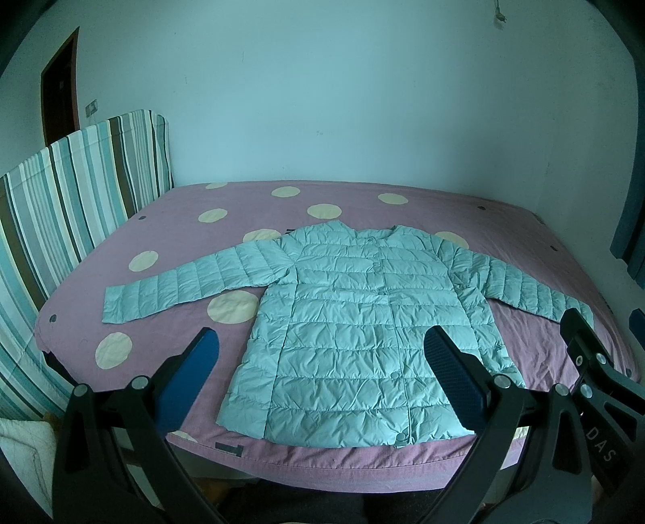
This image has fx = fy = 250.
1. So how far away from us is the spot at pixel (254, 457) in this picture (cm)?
I'd say 20.6 cm.
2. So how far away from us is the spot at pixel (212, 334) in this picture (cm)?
I'd say 10.2 cm.
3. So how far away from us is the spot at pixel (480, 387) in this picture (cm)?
I'd say 6.0 cm.
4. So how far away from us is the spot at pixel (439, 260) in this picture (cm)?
I'd say 48.2 cm.
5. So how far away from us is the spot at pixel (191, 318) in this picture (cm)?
I'd say 38.5 cm.
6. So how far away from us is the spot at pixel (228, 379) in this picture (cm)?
I'd say 29.4 cm.
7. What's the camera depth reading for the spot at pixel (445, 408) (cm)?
It's 22.2 cm away.
